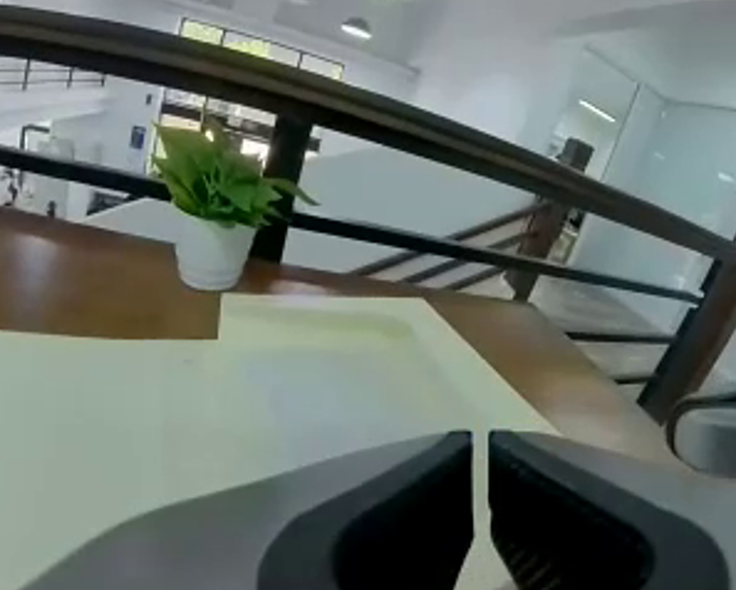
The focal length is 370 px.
- Farther one, point (142,288) or point (164,447)?
- Of point (142,288) and point (164,447), the one with the larger depth is point (142,288).
- camera to point (251,405) distance pls
(in cm)
- Seen from the camera, point (251,405) lies at a depth of 33.5 cm.
- Point (588,301): less than 700 cm from camera?
- yes
- How far is it from point (164,447) over to point (204,167) in cm?
- Between point (164,447) and point (204,167), the distance is 28.2 cm.
